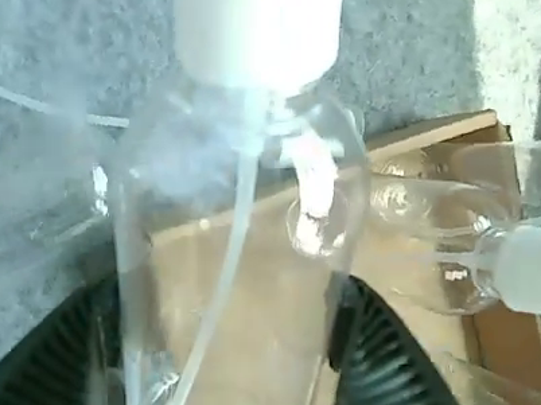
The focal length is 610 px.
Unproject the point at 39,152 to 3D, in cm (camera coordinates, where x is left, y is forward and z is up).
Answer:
(8.3, 21.3, 1.8)

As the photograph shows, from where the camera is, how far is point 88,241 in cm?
22.3

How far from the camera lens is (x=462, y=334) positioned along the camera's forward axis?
11.62 inches

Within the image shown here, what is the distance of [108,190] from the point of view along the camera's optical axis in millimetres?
224

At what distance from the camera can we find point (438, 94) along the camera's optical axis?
11.12 inches

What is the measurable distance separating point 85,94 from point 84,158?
2.3 cm

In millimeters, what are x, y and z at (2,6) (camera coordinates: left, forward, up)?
(93, 203, 68)

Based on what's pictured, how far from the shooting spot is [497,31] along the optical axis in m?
0.293

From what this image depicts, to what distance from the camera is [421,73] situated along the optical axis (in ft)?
0.912

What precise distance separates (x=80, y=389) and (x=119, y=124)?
0.144m

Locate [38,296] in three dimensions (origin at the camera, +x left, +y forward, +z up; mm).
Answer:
(84, 217, -34)

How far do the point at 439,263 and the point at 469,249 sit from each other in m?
0.011

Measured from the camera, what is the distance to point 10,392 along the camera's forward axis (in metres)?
0.088

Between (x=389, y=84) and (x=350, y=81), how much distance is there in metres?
0.020

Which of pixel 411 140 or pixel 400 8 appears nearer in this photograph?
pixel 411 140

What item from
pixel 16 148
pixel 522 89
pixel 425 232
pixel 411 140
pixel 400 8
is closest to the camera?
pixel 425 232

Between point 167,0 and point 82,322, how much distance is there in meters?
0.155

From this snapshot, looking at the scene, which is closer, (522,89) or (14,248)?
(14,248)

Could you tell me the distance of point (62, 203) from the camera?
218 millimetres

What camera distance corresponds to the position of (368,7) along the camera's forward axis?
0.263 metres

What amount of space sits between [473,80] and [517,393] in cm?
14.0

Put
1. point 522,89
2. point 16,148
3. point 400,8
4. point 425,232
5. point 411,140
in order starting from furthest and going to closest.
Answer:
point 522,89, point 400,8, point 411,140, point 16,148, point 425,232

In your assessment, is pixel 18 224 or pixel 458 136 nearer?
pixel 18 224
